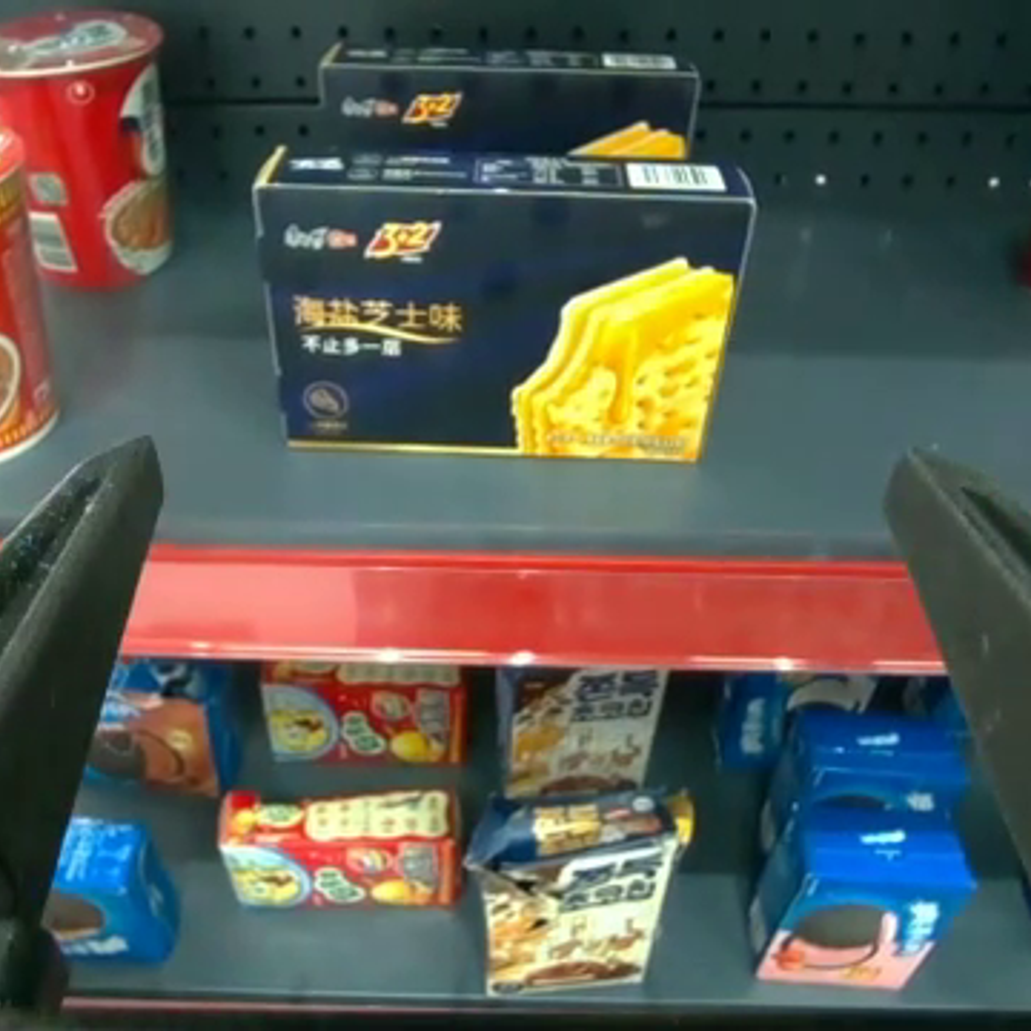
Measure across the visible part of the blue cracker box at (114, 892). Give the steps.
Real span ~ 8.6 cm
Opposite edges: (106, 957), (124, 823)
Span in pixels = sqrt((124 - 106)**2 + (957 - 823)**2) = 135 px
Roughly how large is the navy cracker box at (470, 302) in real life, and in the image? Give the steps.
Real span ~ 15.3 cm
Opposite edges: (266, 295), (733, 313)
Span in pixels = sqrt((733 - 266)**2 + (313 - 295)**2) = 467 px
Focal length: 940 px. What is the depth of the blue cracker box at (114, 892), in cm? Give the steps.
Depth = focal length * real span / span in pixels = 940 * 8.6 / 135 = 59.9 cm
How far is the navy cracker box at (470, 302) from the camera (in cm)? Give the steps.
Depth = focal length * real span / span in pixels = 940 * 15.3 / 467 = 30.8 cm
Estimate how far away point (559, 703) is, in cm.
60.7
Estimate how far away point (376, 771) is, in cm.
69.7
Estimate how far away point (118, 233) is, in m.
0.427
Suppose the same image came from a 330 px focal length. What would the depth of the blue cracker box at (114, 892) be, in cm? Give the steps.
Depth = focal length * real span / span in pixels = 330 * 8.6 / 135 = 21.0 cm
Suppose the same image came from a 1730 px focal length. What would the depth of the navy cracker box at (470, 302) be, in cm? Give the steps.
Depth = focal length * real span / span in pixels = 1730 * 15.3 / 467 = 56.7 cm
